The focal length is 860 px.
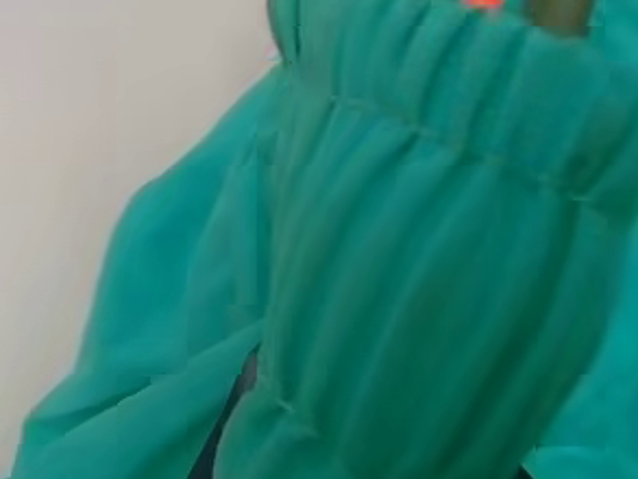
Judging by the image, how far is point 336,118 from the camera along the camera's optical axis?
0.207 ft

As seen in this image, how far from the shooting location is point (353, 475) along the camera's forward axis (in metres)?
0.06

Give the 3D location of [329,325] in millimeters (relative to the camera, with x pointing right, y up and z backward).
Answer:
(1, -6, -60)

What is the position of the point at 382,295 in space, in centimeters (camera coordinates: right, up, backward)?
(0.4, -0.4, -5.8)

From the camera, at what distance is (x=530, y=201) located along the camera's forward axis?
0.06 meters

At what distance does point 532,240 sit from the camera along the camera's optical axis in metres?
0.06

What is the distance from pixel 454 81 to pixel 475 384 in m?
0.02

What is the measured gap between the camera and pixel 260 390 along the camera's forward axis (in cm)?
6.5

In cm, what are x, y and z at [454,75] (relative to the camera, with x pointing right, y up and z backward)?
(0.9, 1.1, -5.8)

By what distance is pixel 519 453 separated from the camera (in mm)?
61

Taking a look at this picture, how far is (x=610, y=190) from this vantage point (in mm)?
58

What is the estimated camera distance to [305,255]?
0.06 metres

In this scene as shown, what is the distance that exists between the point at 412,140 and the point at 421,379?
16 millimetres

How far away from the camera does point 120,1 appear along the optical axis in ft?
0.95
